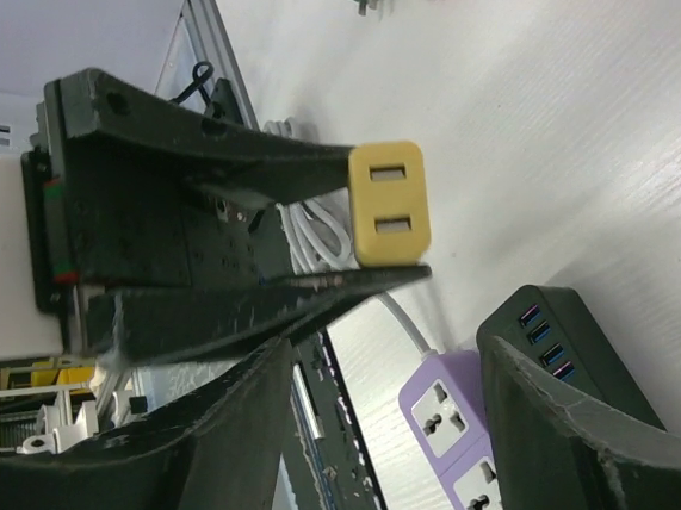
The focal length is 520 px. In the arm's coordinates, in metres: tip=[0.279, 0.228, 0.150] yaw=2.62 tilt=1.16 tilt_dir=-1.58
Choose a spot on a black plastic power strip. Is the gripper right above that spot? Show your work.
Black plastic power strip: at (542, 321)
Going straight down, the gripper lands at: (601, 331)
Offset right in the image ~ -0.019 m
Offset up in the image ~ 0.005 m
Image right, in the arm's axes = (cos(yaw), sin(yaw)) = (cos(2.62), sin(2.62)) = (-0.867, 0.498)
Image up, in the arm's axes = (-sin(yaw), cos(yaw)) = (-0.498, -0.867)
Move = offset right * image right + offset up * image up = -0.019 * (-0.867, 0.498) + 0.005 * (-0.498, -0.867) = (0.014, -0.014) m
Target = tip + move = (0.279, 0.228) + (0.014, -0.014) = (0.293, 0.214) m
Distance to move = sqrt(0.014**2 + (-0.014)**2) = 0.01980 m
Lined up (within 0.02 m)? 0.01980 < 0.02, so yes
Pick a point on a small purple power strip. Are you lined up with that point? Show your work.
Small purple power strip: at (439, 393)
Going straight down, the gripper lands at: (601, 331)
Offset right in the image ~ -0.087 m
Offset up in the image ~ -0.037 m
Image right, in the arm's axes = (cos(yaw), sin(yaw)) = (cos(2.62), sin(2.62)) = (-0.867, 0.498)
Image up, in the arm's axes = (-sin(yaw), cos(yaw)) = (-0.498, -0.867)
Move = offset right * image right + offset up * image up = -0.087 * (-0.867, 0.498) + (-0.037) * (-0.498, -0.867) = (0.094, -0.011) m
Target = tip + move = (0.279, 0.228) + (0.094, -0.011) = (0.373, 0.217) m
Distance to move = sqrt(0.094**2 + (-0.011)**2) = 0.095 m
Lined up (within 0.02 m)? 0.095 >= 0.02, so no
